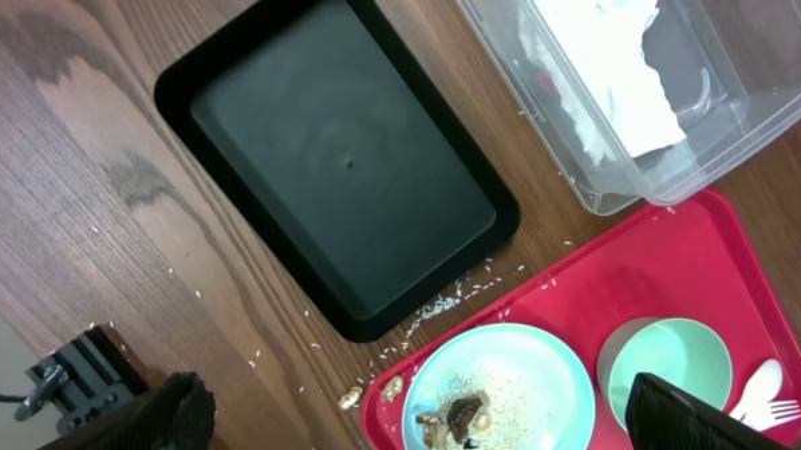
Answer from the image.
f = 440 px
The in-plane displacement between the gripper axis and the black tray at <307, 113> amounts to 10.1 cm to the left and 0.5 cm up.
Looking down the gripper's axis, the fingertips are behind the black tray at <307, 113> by 32.9 cm.
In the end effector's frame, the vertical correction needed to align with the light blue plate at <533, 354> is 21.2 cm down.
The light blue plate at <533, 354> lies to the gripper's right.
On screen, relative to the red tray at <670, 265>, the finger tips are lower.
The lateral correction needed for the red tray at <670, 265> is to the right.
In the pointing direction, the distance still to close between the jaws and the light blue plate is 26.1 cm.
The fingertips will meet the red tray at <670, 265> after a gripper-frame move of 25.1 cm to the right, 14.0 cm down and 30.9 cm forward.
